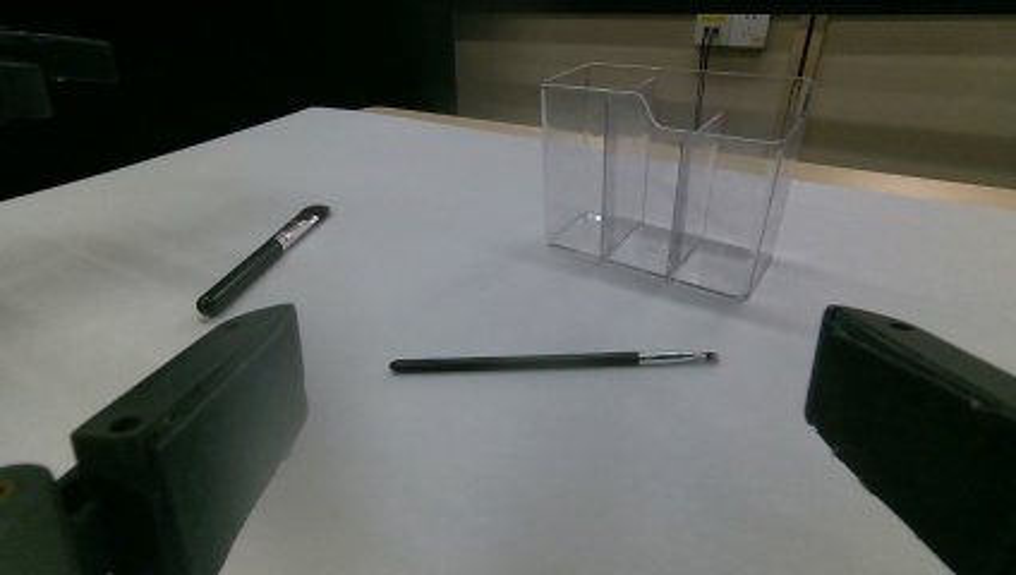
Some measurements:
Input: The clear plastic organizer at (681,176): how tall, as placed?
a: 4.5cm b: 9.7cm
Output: b
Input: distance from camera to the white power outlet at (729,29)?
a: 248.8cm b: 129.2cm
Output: b
